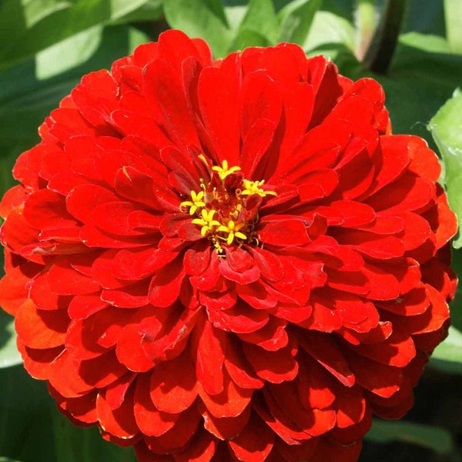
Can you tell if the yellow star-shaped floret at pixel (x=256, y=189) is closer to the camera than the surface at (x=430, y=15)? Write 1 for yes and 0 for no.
1
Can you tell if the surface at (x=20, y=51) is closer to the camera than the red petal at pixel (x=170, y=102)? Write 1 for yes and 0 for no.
0
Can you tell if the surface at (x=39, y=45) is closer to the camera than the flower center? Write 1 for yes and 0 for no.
0
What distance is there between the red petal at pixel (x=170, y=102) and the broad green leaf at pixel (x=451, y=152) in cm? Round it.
Roughly 7 cm.
